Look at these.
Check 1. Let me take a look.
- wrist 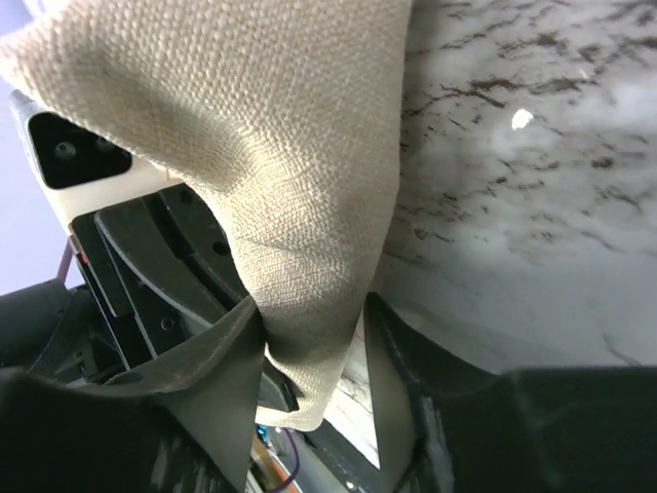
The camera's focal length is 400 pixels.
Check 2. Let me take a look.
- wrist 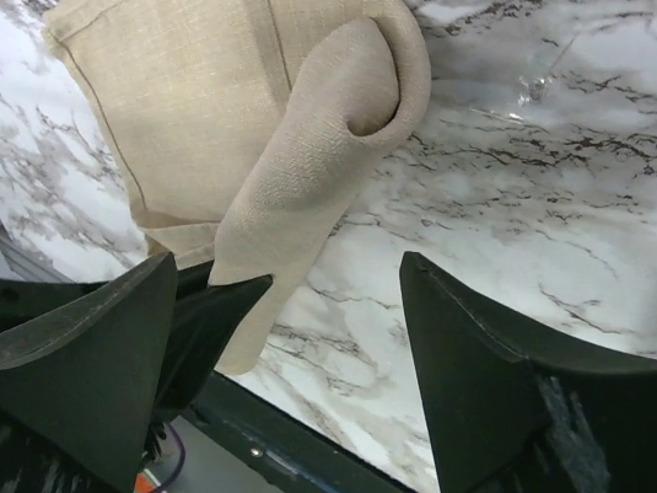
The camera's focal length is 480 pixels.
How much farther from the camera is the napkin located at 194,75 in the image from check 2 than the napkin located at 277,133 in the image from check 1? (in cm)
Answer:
16.6 centimeters
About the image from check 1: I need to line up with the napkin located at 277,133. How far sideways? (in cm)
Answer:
0.4 centimeters to the left
